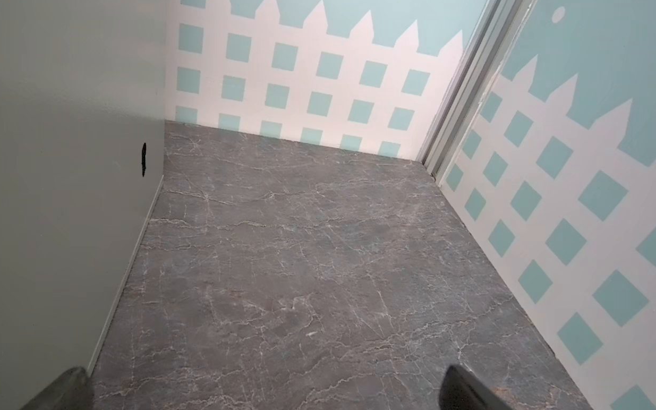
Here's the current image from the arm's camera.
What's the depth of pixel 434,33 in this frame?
~0.470 metres

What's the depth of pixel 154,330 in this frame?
~0.215 metres

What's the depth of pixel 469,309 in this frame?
~0.327 metres

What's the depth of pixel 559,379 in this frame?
~0.301 metres

